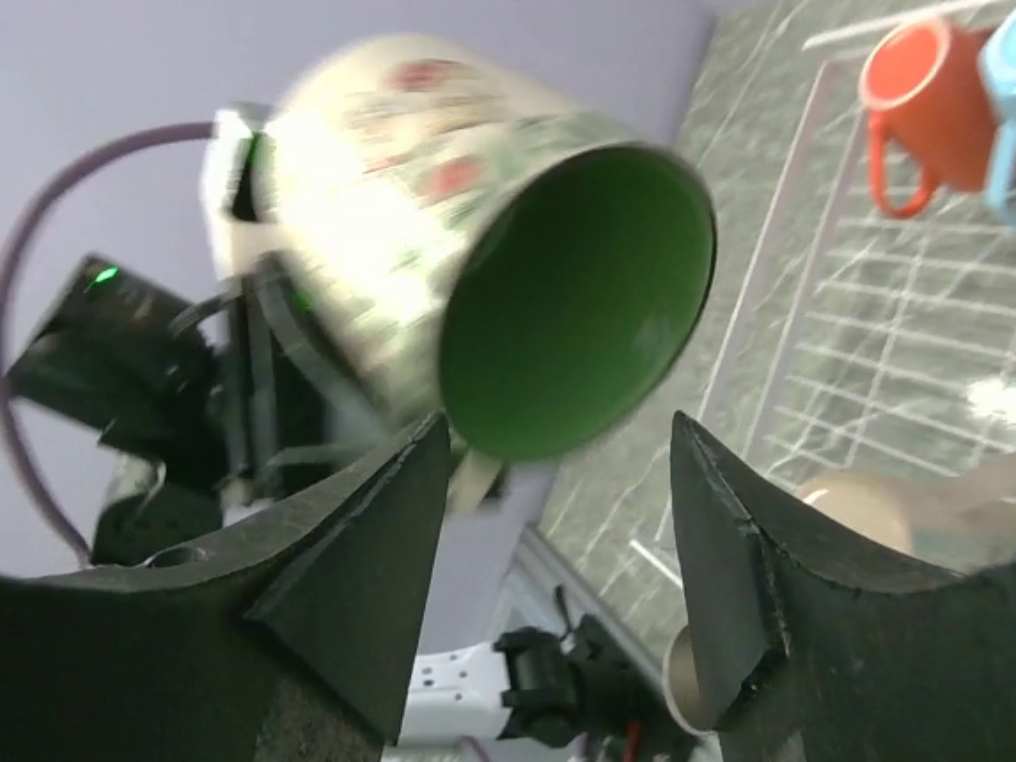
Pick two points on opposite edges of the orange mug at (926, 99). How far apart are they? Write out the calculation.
Real span ~ 11.1 cm
Edge pixels: (920, 22), (934, 192)
Span in the image = sqrt((934 - 920)**2 + (192 - 22)**2) = 171 px
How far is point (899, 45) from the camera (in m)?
0.41
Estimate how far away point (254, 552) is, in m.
0.08
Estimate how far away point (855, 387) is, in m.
0.56
